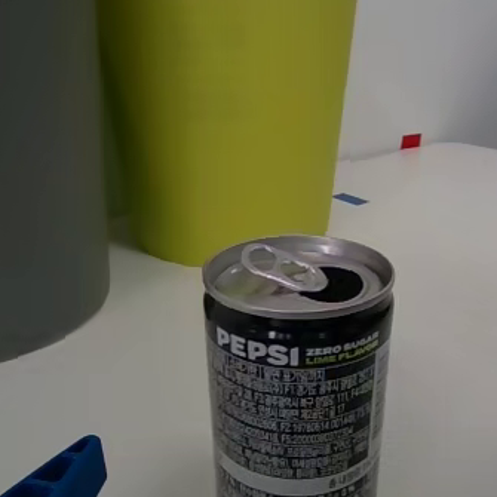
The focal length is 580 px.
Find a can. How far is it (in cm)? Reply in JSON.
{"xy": [297, 356], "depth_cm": 14.1}
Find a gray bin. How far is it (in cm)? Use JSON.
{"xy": [37, 221], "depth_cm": 28.9}
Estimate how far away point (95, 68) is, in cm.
31.5
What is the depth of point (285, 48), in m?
0.357
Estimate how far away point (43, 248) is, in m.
0.297
